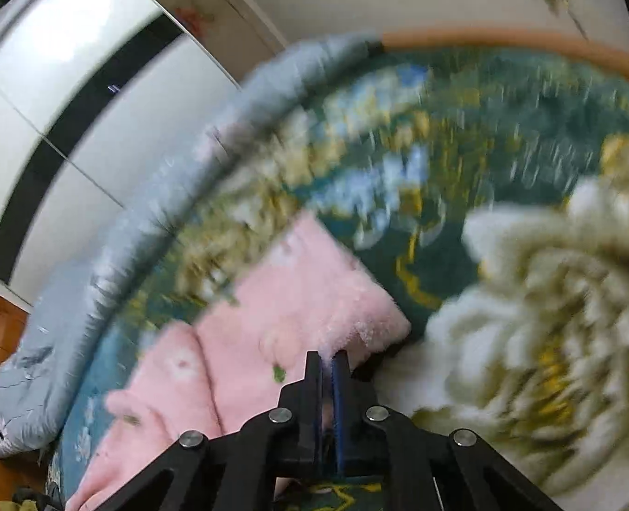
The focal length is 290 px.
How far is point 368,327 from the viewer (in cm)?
13.8

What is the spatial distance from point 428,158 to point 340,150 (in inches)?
4.99

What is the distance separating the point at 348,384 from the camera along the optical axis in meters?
0.09

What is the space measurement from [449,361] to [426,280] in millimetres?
56

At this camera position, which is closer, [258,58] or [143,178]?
[143,178]

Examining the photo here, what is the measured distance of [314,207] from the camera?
11.52 inches

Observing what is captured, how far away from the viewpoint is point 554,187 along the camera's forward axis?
5.67 inches

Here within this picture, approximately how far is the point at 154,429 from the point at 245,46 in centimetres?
351.1

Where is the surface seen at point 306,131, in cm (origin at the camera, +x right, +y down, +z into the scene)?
(-1.4, -20.2, 43.1)

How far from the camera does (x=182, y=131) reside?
4.957 feet

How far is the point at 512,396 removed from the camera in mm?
103

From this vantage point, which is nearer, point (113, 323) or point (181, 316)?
point (181, 316)

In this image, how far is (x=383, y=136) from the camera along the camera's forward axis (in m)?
0.30

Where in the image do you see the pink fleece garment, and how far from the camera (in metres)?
[276, 318], 0.200 metres

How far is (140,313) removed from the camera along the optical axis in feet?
1.45

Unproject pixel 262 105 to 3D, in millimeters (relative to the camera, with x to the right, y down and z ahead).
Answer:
(-103, -298, 501)

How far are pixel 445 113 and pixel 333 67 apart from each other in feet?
1.16

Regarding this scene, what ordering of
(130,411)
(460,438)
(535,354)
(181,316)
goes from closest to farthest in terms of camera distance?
(460,438) → (535,354) → (130,411) → (181,316)
